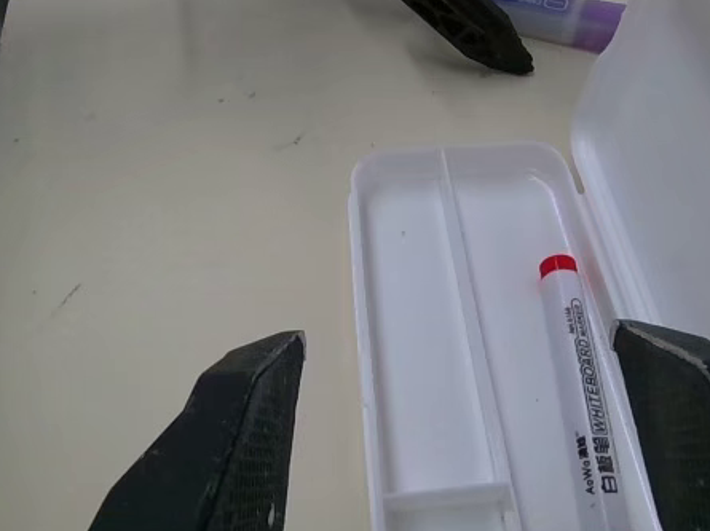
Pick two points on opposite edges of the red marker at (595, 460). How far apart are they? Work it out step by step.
Actual span: about 1.3 cm
Endpoints: (570, 465), (617, 457)
Apparent span = sqrt((617 - 570)^2 + (465 - 457)^2) = 48 px
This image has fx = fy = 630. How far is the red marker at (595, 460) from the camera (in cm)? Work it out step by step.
Distance from the camera = focal length * actual span / apparent span = 630 * 1.3 / 48 = 17.1 cm
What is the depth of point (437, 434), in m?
0.192
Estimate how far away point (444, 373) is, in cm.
20.3
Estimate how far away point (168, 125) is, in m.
0.265
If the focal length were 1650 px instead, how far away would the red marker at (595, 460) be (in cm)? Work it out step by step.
Distance from the camera = focal length * actual span / apparent span = 1650 * 1.3 / 48 = 44.7 cm
